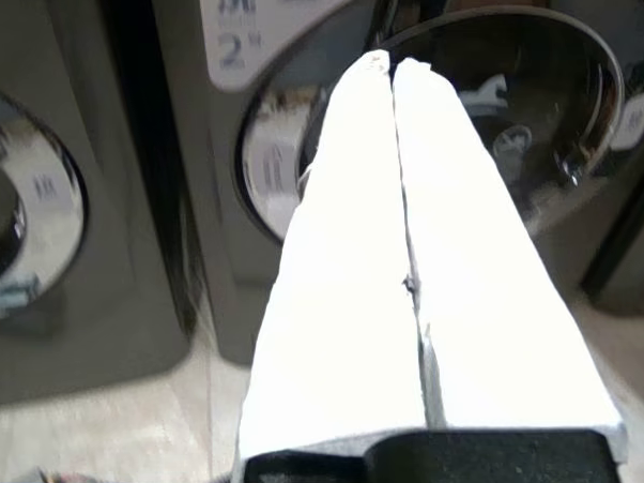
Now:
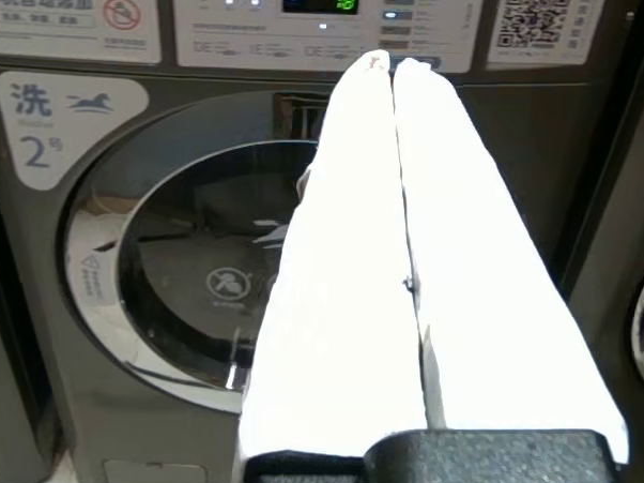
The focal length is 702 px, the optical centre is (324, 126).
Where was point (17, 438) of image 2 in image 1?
[163, 324]
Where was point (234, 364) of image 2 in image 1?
hidden
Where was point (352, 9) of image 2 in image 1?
out of view
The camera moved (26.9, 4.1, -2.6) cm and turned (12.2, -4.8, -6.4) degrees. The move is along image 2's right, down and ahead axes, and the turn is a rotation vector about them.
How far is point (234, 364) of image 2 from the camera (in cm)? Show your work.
Match in image 1: hidden, so can't triangulate
Depth by eye ≈ 93.5 cm
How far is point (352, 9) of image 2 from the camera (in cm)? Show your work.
Match in image 1: out of view, so can't triangulate
Depth by eye ≈ 64.0 cm
